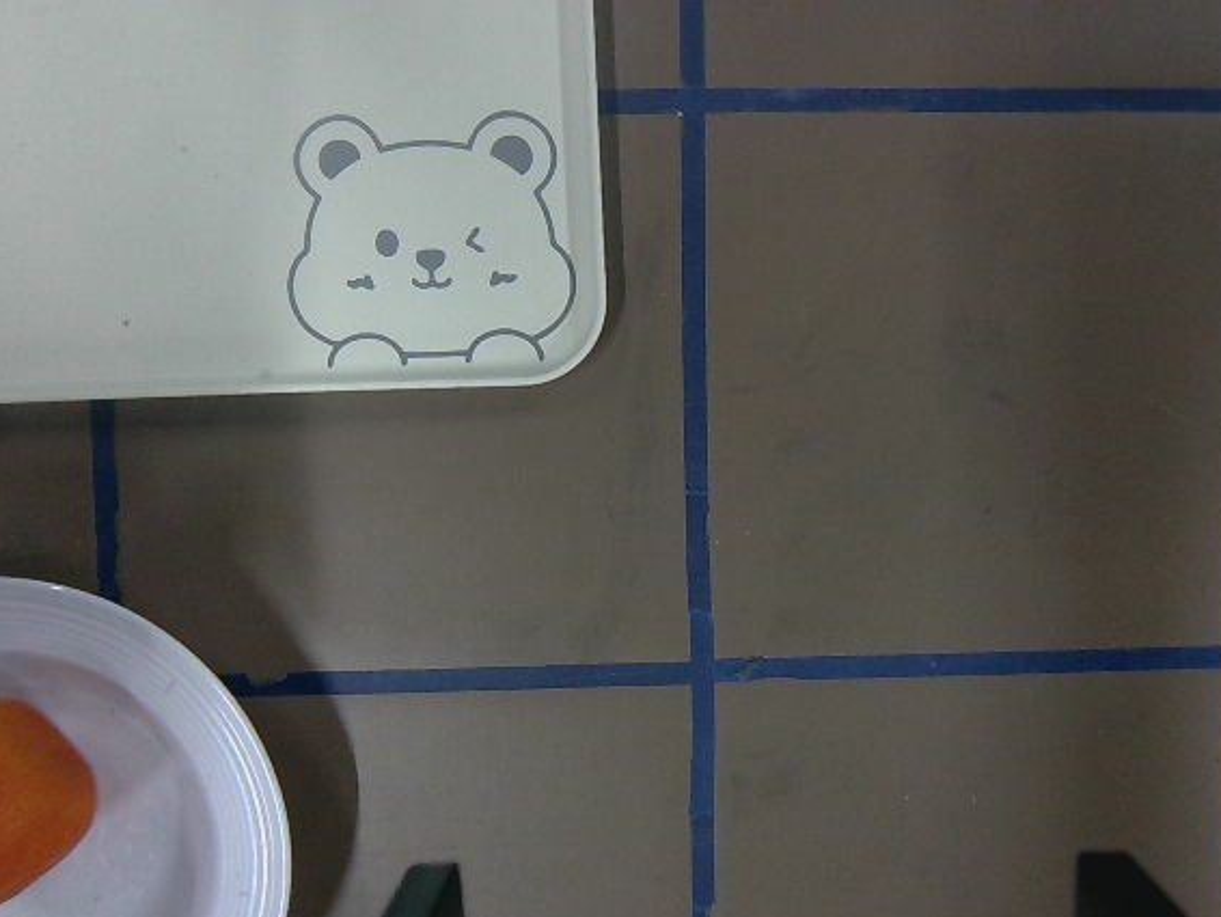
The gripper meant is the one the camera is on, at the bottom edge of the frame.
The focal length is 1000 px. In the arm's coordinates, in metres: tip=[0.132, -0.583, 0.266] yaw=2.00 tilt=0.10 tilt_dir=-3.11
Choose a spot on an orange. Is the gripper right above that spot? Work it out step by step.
Orange: pixel (44, 777)
Going straight down, the gripper lands at: (696, 654)
Error right in the image ≈ -0.244 m
Error up in the image ≈ -0.034 m
Image right, in the arm's axes = (cos(yaw), sin(yaw)) = (cos(2.00), sin(2.00)) = (-0.416, 0.909)
Image up, in the arm's axes = (-sin(yaw), cos(yaw)) = (-0.909, -0.416)
Move = error right × image right + error up × image up = -0.244 × (-0.416, 0.909) + (-0.034) × (-0.909, -0.416) = (0.132, -0.208) m
New position = tip + move = (0.132, -0.583) + (0.132, -0.208) = (0.264, -0.791) m
Length of the move = √(0.132² + (-0.208)²) = 0.246 m
Lined up (within 0.02 m)? 0.246 ≥ 0.02, so no
